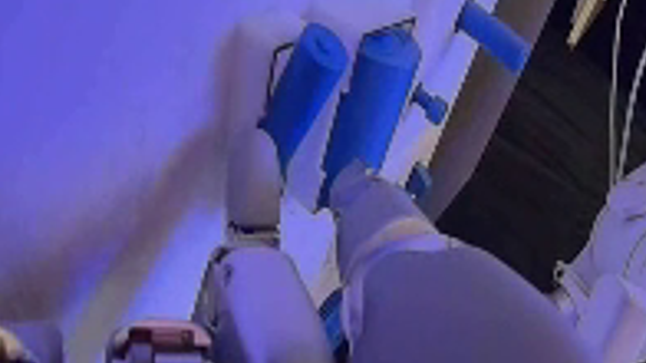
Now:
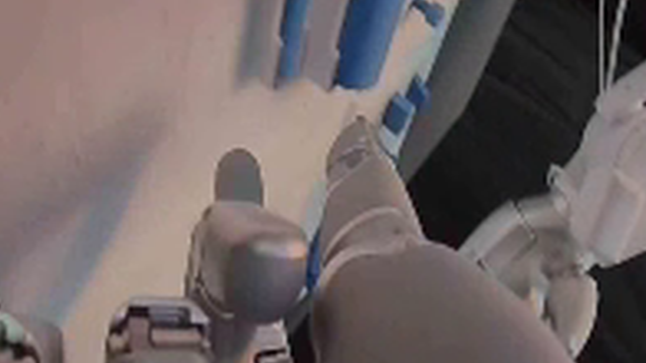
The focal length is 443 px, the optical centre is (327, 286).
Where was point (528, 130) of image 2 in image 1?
[537, 191]
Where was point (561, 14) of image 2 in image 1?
[571, 73]
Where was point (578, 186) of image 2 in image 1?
[587, 291]
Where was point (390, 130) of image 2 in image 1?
hidden
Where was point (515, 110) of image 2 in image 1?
[523, 173]
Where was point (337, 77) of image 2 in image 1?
[323, 198]
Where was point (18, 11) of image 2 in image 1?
out of view
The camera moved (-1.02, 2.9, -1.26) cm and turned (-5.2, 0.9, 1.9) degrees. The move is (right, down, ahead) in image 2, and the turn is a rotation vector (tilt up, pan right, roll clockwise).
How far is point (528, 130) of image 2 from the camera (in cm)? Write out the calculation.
In image 1: (537, 191)
Lens distortion: too large to triangulate
Depth by eye ≈ 141.1 cm
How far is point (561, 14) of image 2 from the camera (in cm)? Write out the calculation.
In image 1: (571, 73)
Lens distortion: too large to triangulate
Depth by eye ≈ 181.8 cm
